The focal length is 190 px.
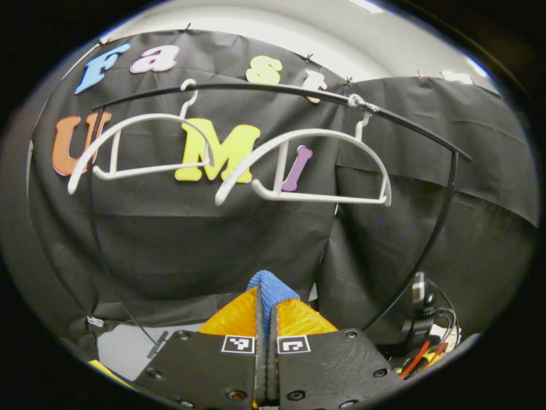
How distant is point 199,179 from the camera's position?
2.095 feet

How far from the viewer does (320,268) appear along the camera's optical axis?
1.107 meters

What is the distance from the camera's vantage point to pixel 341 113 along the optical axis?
0.890 meters

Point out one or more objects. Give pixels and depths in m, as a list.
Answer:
- black booth wall [179,239]: 0.681 m
- black rail [271,86]: 0.198 m
- blue cloth [271,287]: 0.125 m

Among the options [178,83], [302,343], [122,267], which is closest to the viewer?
[302,343]

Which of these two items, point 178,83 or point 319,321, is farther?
point 178,83

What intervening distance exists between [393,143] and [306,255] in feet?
2.860

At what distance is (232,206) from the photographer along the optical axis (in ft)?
2.448

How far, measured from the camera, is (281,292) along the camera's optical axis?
0.391ft

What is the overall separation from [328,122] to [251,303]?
3.332 feet

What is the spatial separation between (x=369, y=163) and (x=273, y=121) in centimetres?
52.9

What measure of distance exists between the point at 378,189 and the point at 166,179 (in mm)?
924

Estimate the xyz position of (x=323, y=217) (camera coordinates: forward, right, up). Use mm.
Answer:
(1029, 294, -84)

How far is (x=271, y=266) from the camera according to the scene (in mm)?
1003

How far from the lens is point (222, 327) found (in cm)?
7.3

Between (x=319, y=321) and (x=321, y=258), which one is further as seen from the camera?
(x=321, y=258)

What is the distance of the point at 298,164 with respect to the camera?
847mm

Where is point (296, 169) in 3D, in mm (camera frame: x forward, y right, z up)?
(850, 113, 190)
